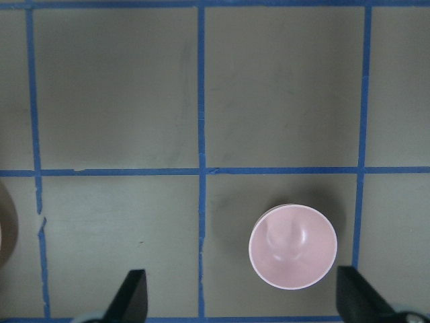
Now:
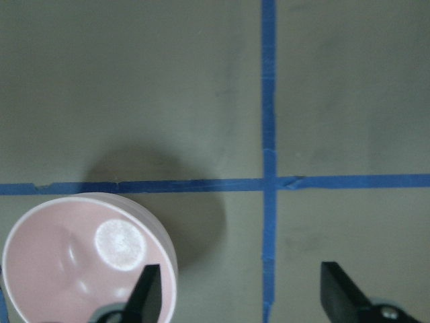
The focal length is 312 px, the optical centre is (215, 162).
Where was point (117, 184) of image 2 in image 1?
[119, 170]
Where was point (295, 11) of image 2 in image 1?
[214, 87]
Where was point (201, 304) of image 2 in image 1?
[163, 241]
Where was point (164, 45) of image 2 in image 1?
[150, 98]
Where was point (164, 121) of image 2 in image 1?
[147, 136]
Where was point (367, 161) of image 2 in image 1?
[250, 160]
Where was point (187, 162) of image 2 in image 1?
[158, 159]
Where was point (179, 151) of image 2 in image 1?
[154, 152]
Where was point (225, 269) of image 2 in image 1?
[177, 219]
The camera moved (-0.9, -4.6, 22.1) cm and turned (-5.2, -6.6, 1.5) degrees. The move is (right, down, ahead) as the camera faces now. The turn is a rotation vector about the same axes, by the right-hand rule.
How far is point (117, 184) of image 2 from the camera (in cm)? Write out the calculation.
Same point in image 1: (119, 170)
Lens distortion: small
Corrected for the turn = (119, 170) rotated by (5.2, 6.6, -1.5) degrees = (157, 144)
Disparity in x = 157 - 117 = 40 px
Pixels from centre = 157 - 215 = -58 px
Depth = (focal length · move right - pixels from centre · move ahead) / disparity = (312 · (-0.9) - (-58) · 22.1) / 40 = (-280.8 - (-1281.8)) / 40 = 1001 / 40 = 25.0 cm
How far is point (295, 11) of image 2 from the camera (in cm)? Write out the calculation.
Same point in image 1: (214, 87)
Lens distortion: small
Corrected for the turn = (214, 87) rotated by (5.2, 6.6, -1.5) degrees = (248, 55)
Disparity in x = 248 - 295 = -47 px
Pixels from centre = 248 - 215 = 33 px
Depth = (focal length · move right - pixels from centre · move ahead) / disparity = (312 · (-0.9) - 33 · 22.1) / (-47) = (-280.8 - 729.3) / (-47) = -1010.1 / (-47) = 21.5 cm
